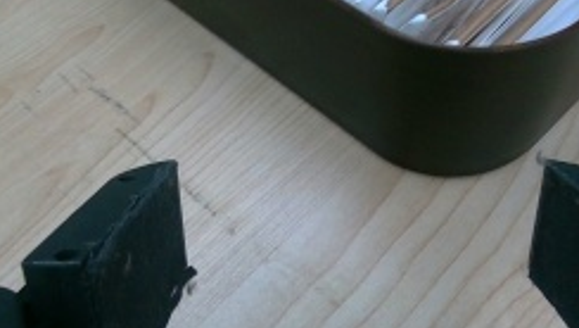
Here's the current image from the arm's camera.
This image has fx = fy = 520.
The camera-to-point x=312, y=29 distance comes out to 7.0in.
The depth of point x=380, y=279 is 6.7in.
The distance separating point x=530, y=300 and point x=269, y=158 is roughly 4.2in.
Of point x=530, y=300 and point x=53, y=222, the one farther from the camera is point x=53, y=222.
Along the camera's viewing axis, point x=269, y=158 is 8.1in out.
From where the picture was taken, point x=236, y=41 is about 9.2in away.
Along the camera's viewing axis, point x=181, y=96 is 9.1in out.
